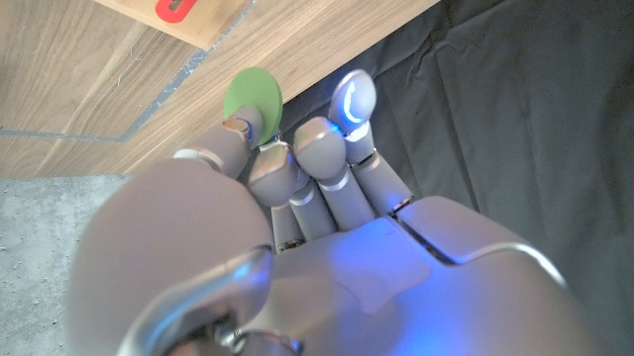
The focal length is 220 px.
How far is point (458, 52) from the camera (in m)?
0.44
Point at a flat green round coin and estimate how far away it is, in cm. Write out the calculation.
Position in the image: (253, 95)
Edges: (232, 80), (279, 126)
Size in pixels = sqrt((279 - 232)**2 + (126 - 80)**2) = 66 px
Physical size ~ 3.4 cm
Depth = focal length * physical size / size in pixels = 220 * 3.4 / 66 = 11.3 cm
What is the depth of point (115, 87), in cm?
32.9
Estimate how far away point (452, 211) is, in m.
0.08
